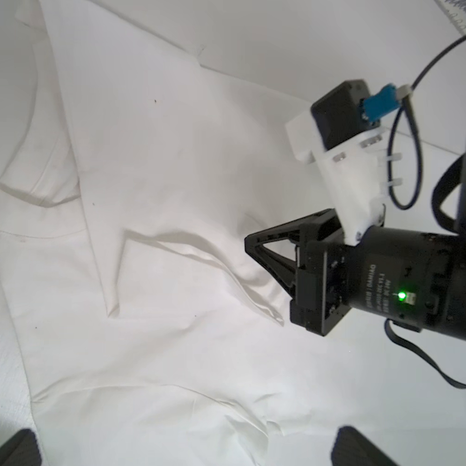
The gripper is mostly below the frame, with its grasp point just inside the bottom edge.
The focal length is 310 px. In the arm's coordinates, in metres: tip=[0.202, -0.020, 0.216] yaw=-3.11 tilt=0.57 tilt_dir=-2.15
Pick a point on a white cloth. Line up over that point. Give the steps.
White cloth: at (166, 386)
Where the gripper would land: (109, 324)
Offset right in the picture ≈ 0.055 m
Offset up in the picture ≈ -0.061 m
Picture right, in the arm's axes = (cos(yaw), sin(yaw)) = (cos(-3.11), sin(-3.11)) = (-1.000, -0.032)
Picture up, in the arm's axes = (-sin(yaw), cos(yaw)) = (0.032, -1.000)
Move = offset right · picture right + offset up · picture up = 0.055 · (-1.000, -0.032) + (-0.061) · (0.032, -1.000) = (-0.057, 0.059) m
New position = tip + move = (0.202, -0.020) + (-0.057, 0.059) = (0.145, 0.039) m
Distance to move = √((-0.057)² + 0.059²) = 0.082 m
Lined up to begin with (within 0.02 m)? 0.082 ≥ 0.02, so no
